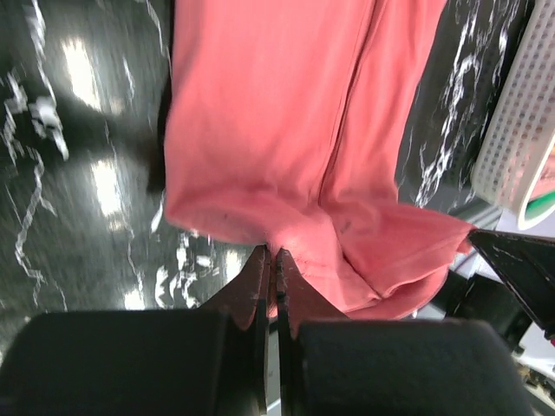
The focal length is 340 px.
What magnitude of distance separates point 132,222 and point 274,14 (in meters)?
0.151

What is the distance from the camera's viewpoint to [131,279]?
0.729 feet

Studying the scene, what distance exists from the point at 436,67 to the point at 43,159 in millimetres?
348

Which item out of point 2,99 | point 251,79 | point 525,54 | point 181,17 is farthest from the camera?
point 525,54

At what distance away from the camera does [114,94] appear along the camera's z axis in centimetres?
17.2

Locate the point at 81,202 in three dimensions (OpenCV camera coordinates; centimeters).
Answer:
(-10.8, -0.5, 18.4)

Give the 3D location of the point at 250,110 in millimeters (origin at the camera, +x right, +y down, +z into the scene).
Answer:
(-18, -64, 213)

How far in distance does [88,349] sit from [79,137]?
0.169 m

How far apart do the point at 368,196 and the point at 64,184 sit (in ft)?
0.772

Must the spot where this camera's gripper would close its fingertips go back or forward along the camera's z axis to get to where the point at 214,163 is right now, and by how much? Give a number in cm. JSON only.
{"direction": "forward", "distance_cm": 6.2}

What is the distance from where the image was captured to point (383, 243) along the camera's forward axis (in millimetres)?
265

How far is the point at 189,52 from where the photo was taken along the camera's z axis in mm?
178

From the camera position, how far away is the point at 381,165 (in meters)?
0.311

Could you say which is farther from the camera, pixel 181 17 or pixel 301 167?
pixel 301 167

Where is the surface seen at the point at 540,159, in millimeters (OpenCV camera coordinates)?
(318, -64, 406)

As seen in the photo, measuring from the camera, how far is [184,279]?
0.819ft

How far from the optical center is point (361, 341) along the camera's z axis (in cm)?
3.3

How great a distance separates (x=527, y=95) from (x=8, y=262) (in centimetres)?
53.7

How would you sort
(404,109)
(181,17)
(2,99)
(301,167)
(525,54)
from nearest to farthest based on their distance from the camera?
(2,99)
(181,17)
(301,167)
(404,109)
(525,54)

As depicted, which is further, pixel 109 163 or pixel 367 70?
pixel 367 70

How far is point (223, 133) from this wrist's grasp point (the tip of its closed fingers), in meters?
0.095

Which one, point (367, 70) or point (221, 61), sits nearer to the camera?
point (221, 61)

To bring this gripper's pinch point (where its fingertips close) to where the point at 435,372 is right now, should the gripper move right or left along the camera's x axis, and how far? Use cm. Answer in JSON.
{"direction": "right", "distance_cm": 1.6}

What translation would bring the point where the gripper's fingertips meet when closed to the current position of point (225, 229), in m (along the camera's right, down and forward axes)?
(-0.029, -0.009, 0.049)

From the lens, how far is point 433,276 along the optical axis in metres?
0.255

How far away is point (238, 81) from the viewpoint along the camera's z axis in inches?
7.89

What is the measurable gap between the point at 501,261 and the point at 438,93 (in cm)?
19.5
